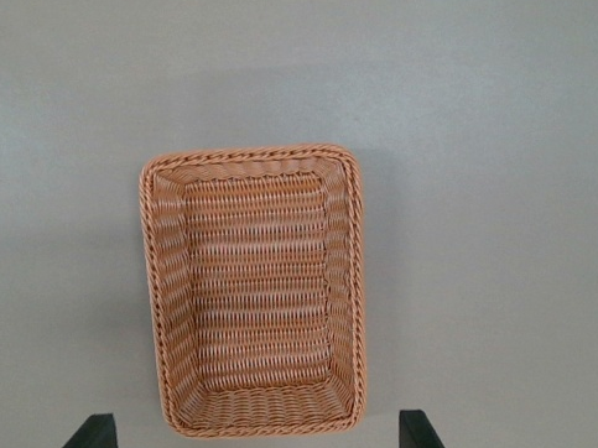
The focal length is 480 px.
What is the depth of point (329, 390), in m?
0.611
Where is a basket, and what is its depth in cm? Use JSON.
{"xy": [253, 230], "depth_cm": 58.5}
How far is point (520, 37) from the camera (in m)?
0.541
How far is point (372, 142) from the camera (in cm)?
56.6
